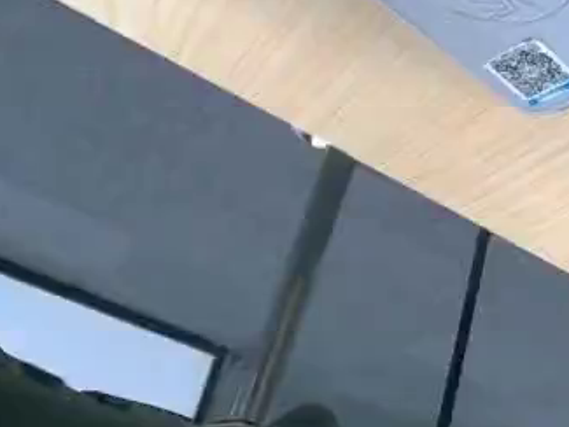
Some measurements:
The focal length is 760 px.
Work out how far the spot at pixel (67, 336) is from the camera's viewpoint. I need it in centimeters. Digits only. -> 296.4
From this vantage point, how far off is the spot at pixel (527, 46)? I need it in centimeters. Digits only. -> 22.6
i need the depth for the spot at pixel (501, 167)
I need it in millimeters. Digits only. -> 326
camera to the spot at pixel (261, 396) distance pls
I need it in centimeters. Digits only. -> 128.2
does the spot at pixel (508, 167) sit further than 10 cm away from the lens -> Yes
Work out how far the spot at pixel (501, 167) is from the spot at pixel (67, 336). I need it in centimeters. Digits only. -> 282.2
